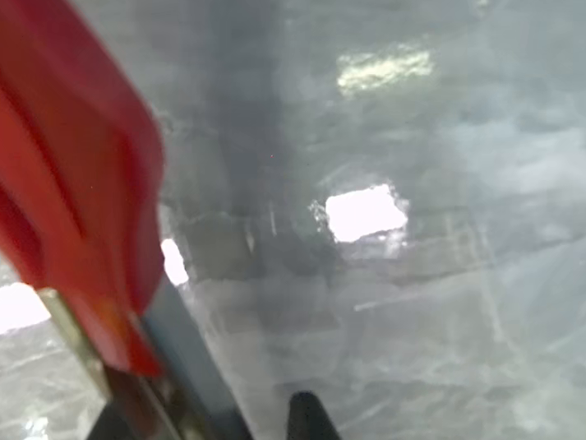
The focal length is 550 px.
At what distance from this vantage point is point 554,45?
0.314 feet

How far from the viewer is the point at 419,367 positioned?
128 mm

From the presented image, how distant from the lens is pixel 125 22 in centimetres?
8.2

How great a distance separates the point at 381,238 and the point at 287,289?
20 millimetres

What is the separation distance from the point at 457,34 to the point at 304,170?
33 millimetres

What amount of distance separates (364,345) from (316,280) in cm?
1.9

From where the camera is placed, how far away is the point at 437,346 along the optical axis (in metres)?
0.125

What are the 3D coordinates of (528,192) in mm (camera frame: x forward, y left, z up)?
(109, -42, 6)

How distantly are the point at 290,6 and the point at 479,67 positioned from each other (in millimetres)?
34

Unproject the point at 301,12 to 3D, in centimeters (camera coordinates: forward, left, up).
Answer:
(8.6, -0.1, 3.1)

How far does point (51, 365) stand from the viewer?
0.115 metres

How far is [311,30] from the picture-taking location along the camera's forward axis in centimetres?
8.8

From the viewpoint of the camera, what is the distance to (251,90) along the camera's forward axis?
0.091 meters

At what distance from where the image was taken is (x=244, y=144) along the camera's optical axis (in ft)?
0.316

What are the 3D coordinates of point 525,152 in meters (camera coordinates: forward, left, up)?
(0.105, -0.041, 0.012)

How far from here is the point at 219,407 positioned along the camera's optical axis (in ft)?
0.275

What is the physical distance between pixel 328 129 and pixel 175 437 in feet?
0.166
